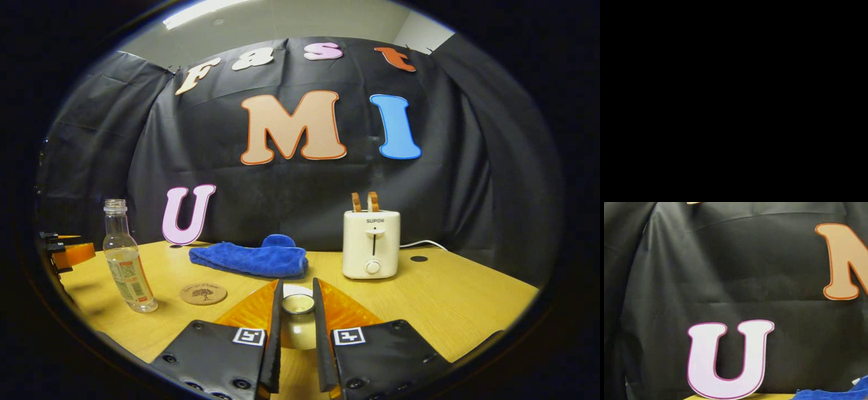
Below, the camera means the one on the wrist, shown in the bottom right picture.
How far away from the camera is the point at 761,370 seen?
21.90 inches

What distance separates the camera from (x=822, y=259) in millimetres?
641

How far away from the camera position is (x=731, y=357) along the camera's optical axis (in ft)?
2.176

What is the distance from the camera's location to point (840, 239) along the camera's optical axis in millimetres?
628

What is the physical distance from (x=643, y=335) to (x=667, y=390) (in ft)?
0.884

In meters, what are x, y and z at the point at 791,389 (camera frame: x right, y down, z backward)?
(0.168, 0.308, -0.562)

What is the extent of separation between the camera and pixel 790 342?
1.981ft

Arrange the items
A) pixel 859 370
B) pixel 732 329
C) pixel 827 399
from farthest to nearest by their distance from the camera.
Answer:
pixel 732 329 → pixel 859 370 → pixel 827 399

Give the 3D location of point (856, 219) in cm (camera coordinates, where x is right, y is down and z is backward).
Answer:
(42.8, -39.1, -64.1)

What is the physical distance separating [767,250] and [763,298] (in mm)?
205

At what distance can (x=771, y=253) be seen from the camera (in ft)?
2.335

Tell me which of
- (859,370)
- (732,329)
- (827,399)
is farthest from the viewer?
(732,329)

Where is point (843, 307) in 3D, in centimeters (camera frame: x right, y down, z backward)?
(32.8, 1.0, -57.4)

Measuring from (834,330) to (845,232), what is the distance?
1.348ft

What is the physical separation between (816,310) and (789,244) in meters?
0.292

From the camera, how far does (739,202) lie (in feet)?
2.715

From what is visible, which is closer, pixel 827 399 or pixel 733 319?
pixel 827 399

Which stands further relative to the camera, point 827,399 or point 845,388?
point 845,388

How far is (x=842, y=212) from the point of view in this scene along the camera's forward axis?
2.193ft

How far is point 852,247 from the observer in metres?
0.607

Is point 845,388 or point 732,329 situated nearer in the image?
point 845,388

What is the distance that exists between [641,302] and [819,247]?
72.5 cm

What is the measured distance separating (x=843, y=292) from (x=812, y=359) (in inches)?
10.20
